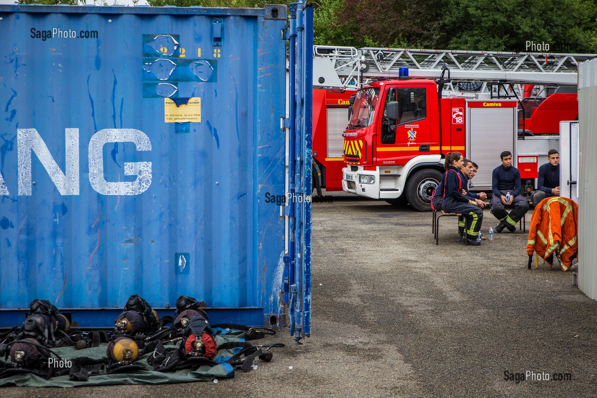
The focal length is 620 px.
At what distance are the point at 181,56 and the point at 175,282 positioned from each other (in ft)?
6.24

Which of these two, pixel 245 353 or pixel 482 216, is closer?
pixel 245 353

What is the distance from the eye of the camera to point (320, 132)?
51.1ft

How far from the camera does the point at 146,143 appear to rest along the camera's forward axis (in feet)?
16.9

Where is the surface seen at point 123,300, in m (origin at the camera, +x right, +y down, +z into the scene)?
(-1.49, 0.86, 5.23)

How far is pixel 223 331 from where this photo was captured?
516 centimetres

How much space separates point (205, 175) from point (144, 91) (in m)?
0.85

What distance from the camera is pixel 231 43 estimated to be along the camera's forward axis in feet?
16.8

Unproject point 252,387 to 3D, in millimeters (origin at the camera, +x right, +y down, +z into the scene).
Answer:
(-311, 1268, 4145)

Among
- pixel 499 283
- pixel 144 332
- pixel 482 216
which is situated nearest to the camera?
pixel 144 332

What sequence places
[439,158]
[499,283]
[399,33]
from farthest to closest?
[399,33] > [439,158] > [499,283]

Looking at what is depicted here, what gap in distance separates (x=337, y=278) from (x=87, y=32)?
13.5 ft

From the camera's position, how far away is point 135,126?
5137 mm

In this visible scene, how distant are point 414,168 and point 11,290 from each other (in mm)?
10034

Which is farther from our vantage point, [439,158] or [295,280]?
[439,158]

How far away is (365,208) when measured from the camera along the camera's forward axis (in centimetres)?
1520

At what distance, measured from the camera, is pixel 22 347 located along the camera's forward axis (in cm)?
420

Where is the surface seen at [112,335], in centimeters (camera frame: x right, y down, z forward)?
(-147, 108, 489)

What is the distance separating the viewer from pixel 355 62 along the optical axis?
16.3m

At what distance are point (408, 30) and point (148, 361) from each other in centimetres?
2599

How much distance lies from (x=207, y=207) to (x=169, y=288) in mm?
766

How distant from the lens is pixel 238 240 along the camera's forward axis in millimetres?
5266

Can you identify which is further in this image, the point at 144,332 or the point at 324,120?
the point at 324,120
